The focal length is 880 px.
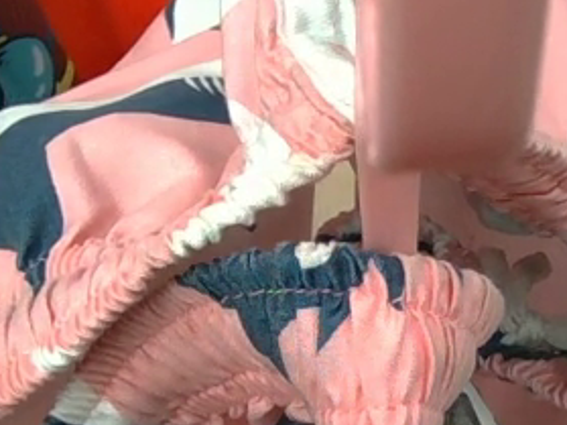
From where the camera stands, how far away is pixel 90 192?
0.132m

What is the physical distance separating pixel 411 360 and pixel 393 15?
40 millimetres

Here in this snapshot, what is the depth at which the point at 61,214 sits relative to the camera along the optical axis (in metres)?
0.132

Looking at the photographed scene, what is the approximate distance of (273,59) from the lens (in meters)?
0.128

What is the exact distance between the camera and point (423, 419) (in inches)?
3.95

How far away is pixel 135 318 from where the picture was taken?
0.402ft

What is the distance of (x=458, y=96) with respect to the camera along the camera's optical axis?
0.089 meters

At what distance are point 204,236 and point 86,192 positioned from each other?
0.025 meters

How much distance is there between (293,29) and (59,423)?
0.065 m

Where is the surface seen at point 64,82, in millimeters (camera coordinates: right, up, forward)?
(-84, 50, 369)

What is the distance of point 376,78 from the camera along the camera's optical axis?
9.0 cm

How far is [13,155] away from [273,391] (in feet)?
0.180

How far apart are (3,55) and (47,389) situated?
0.765 ft

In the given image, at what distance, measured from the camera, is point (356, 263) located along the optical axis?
106 millimetres

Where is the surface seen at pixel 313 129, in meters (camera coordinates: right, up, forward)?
(0.004, 0.011, 0.118)

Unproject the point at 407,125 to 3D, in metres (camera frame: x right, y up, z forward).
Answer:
(0.013, 0.009, 0.091)

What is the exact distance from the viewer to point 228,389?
124 mm
